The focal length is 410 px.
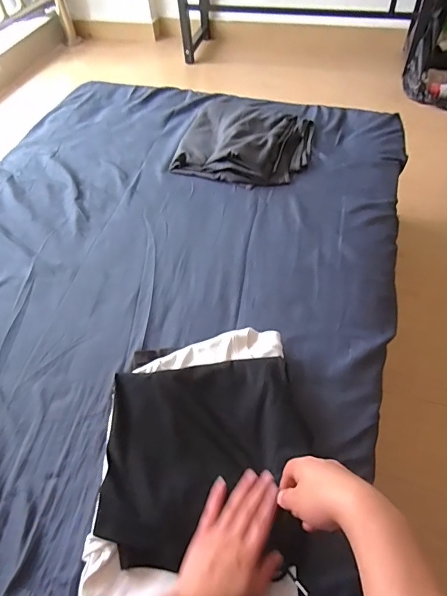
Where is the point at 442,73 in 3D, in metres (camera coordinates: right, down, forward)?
(0.870, -0.892, 1.619)

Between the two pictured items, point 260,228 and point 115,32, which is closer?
point 260,228

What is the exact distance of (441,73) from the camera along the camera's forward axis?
5.306 ft

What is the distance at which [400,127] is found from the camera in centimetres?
101.5

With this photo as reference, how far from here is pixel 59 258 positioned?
2.700ft

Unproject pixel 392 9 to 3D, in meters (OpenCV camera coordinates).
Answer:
(0.661, -1.131, 1.598)

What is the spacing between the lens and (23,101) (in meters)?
1.810

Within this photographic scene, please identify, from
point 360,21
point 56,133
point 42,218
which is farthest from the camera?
point 360,21

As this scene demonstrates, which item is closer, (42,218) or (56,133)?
(42,218)

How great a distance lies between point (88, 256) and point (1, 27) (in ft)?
5.437

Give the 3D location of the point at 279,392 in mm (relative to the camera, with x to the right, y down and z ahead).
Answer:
(78, 133, 572)

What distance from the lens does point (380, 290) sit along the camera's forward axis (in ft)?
2.438

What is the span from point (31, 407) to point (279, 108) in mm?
924

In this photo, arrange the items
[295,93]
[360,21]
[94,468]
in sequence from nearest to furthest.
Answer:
1. [94,468]
2. [360,21]
3. [295,93]

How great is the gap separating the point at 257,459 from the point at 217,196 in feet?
1.898

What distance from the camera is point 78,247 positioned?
842mm

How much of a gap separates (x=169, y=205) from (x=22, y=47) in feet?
6.012

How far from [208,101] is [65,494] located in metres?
1.002

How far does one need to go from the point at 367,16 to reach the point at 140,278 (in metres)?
1.697

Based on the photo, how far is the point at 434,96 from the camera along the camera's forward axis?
1610 millimetres

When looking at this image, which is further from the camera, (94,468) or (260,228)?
(260,228)

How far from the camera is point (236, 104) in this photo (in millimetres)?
1117

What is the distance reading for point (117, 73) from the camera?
6.789 feet
